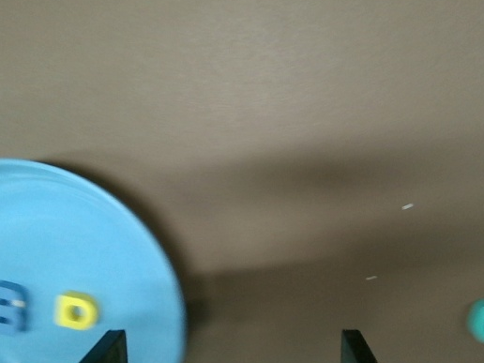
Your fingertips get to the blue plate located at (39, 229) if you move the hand 13.1 centimetres left, 3.7 centimetres up and 7.3 centimetres forward.
